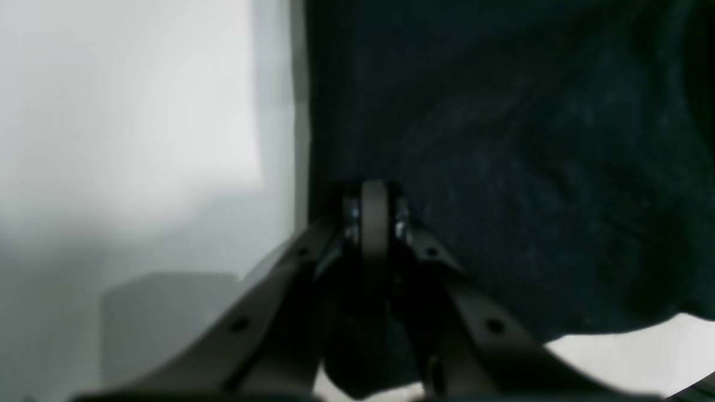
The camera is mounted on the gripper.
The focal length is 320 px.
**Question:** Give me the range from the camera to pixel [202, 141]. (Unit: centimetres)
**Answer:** 12.0 centimetres

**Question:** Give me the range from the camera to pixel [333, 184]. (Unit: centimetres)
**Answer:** 12.0 centimetres

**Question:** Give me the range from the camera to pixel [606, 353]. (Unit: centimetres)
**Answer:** 16.4 centimetres

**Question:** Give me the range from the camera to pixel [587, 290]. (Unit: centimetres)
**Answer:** 14.2 centimetres

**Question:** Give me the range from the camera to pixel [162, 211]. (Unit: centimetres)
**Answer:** 12.0 centimetres

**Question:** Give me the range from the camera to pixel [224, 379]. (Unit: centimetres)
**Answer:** 5.1 centimetres

